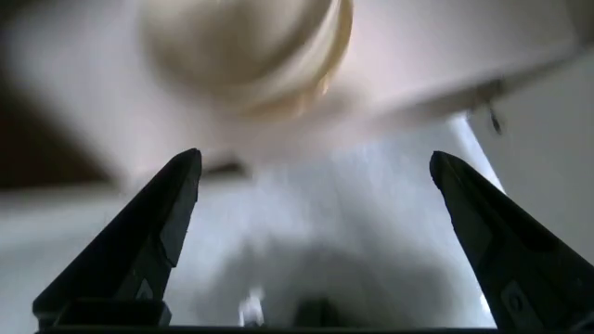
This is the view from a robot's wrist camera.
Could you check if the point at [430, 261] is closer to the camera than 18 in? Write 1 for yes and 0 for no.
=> 0
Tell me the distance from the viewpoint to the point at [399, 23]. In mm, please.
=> About 246 mm
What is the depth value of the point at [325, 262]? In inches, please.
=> About 26.5 in
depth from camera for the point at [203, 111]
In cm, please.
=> About 29.6 cm
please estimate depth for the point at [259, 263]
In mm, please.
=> About 715 mm
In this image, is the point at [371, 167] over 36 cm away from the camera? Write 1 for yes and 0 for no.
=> 1
